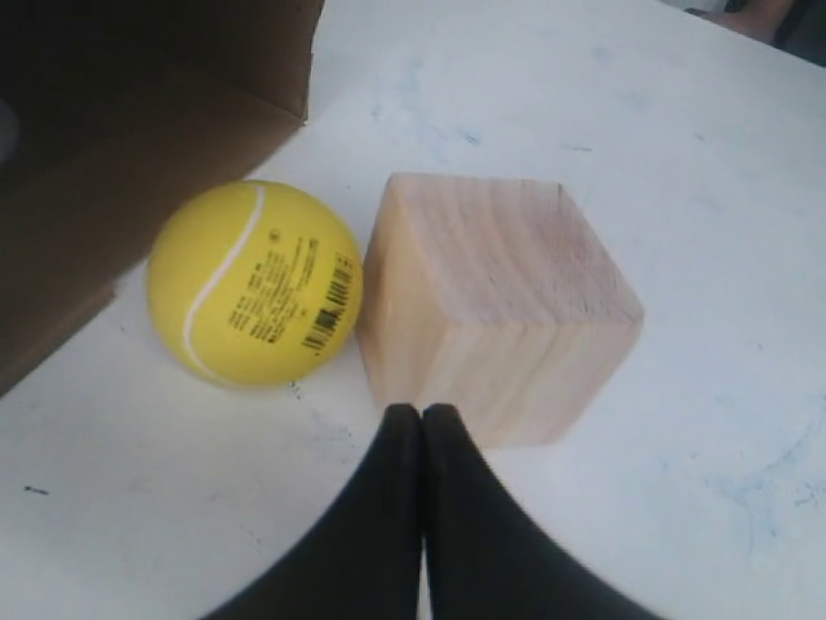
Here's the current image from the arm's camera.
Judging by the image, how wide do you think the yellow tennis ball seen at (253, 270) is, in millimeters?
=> 58mm
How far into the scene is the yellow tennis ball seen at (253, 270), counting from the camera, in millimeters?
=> 161mm
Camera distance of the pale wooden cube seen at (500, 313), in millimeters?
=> 155mm
